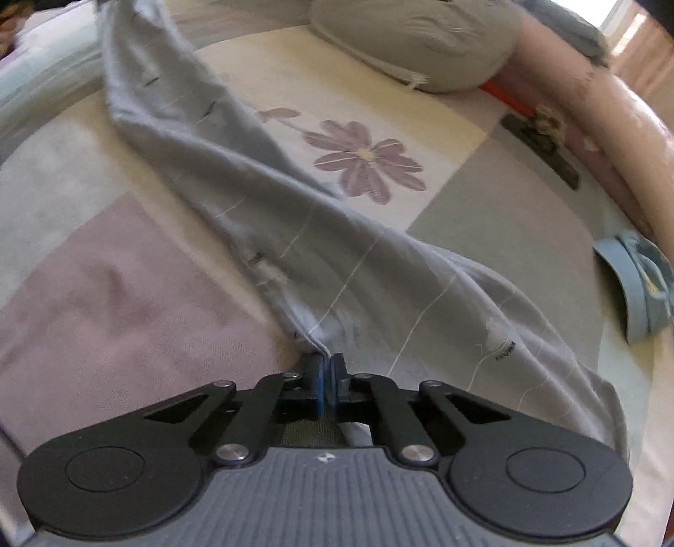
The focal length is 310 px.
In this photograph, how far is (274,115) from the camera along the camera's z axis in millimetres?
256

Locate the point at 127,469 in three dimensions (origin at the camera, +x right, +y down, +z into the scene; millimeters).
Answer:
(-40, 36, 45)

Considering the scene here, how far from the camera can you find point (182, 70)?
194mm

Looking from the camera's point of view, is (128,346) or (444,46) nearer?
(128,346)

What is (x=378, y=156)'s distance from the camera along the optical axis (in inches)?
10.18

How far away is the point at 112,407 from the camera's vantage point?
13.1 cm

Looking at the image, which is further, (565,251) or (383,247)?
(565,251)

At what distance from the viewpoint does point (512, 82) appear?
41.0cm

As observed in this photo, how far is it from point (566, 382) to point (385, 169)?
0.24 meters

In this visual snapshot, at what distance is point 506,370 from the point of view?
0.18 metres

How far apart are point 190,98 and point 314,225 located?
158 mm

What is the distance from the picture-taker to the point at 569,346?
0.22 meters

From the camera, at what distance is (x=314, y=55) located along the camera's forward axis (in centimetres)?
32.9

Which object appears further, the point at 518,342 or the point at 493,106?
the point at 493,106

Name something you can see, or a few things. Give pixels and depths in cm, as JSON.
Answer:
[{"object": "garment", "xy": [294, 219], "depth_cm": 17.1}, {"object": "cushion", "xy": [421, 37], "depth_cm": 29.5}]

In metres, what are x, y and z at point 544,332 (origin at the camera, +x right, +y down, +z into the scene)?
(0.173, 0.034, 0.206)

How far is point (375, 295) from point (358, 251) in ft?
0.08

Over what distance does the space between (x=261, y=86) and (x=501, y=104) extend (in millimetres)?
402
